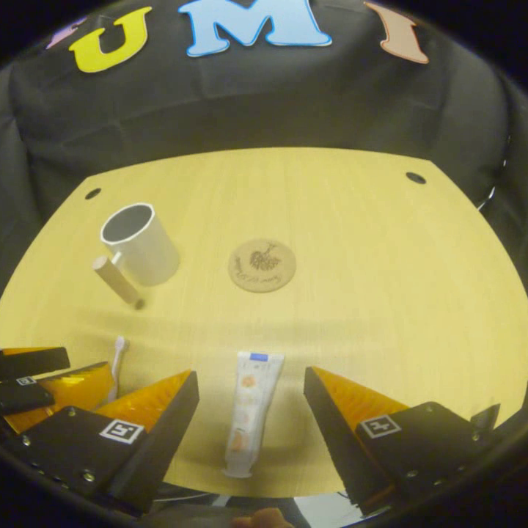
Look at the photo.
### 4.2 centimetres wide hole, the coaster pass or not
Options: Yes | No
No

### Is the white toothpaste tube nearer to the camera than the toothbrush, or the other way round?
Options: the white toothpaste tube | the toothbrush
the white toothpaste tube

